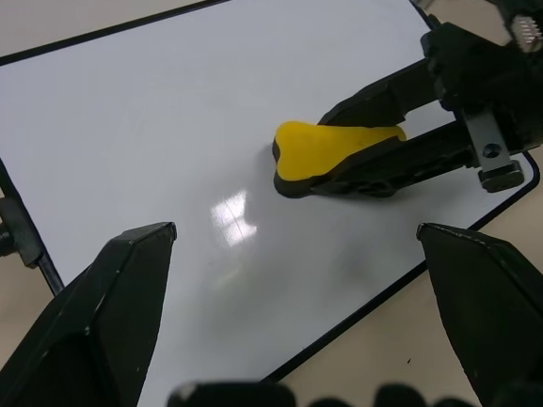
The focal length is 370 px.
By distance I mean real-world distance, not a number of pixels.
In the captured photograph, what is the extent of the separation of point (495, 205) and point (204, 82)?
0.17 m

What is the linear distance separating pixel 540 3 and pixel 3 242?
193 mm

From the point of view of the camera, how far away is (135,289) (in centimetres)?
7.3

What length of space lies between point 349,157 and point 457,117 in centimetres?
4.5

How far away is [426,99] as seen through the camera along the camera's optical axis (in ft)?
0.58

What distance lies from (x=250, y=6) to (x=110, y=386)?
21.1cm

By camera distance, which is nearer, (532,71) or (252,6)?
(532,71)

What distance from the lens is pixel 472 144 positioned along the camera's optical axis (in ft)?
0.46

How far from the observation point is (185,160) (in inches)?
6.83

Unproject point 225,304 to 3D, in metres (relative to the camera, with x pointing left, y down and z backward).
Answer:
(0.020, 0.043, -0.158)

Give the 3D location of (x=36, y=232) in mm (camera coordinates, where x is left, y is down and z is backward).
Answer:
(86, 11, -134)

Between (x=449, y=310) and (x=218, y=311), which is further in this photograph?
(x=218, y=311)

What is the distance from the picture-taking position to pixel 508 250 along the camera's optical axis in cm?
7.6

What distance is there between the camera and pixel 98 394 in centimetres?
6.4

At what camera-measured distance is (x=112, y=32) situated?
18.7 cm

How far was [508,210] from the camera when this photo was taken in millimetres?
215

